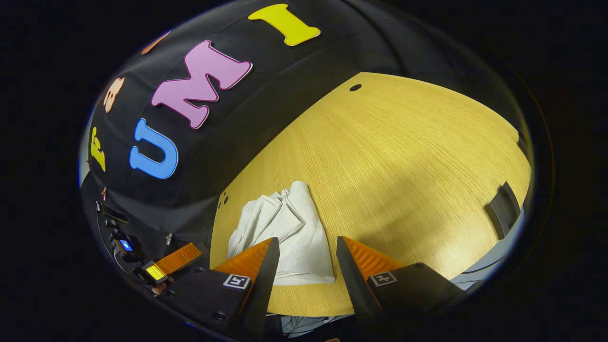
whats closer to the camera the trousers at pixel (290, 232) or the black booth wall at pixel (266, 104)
the trousers

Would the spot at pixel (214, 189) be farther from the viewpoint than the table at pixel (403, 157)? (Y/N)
Y

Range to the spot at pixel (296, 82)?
53.0cm

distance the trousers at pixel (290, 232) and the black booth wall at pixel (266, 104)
57.4cm

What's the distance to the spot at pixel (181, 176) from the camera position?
64.4cm

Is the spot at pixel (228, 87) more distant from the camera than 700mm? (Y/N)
N

